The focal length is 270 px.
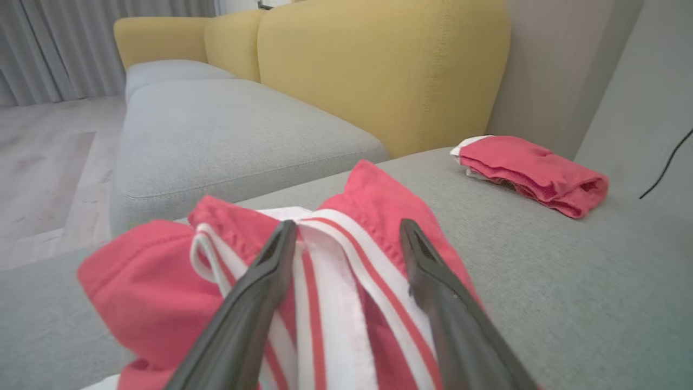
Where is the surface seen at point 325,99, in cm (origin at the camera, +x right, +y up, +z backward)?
(-7.5, 37.5, -92.1)

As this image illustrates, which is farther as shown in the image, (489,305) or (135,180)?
(135,180)

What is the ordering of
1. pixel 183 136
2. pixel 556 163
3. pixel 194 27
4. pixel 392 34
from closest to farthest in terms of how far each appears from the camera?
pixel 556 163, pixel 183 136, pixel 392 34, pixel 194 27

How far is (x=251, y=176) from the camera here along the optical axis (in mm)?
477

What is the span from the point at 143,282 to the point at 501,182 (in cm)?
39.7

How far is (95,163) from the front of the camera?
4.087ft

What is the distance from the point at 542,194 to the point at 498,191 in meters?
0.05

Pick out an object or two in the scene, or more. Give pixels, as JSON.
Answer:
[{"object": "white striped band", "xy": [336, 286]}]

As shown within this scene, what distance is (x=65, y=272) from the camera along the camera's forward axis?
0.21m

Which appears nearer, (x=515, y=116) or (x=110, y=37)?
(x=515, y=116)

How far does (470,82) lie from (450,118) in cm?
9.5

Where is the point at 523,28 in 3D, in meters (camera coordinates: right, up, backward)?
(0.455, 0.461, -0.659)

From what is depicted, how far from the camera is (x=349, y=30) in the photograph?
0.74 metres

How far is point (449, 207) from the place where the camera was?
0.30m

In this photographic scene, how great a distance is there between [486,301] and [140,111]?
96.0 centimetres

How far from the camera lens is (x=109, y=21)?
7.691 feet

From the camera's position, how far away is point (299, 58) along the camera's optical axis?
100.5 cm

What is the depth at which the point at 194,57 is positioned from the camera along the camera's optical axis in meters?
2.17
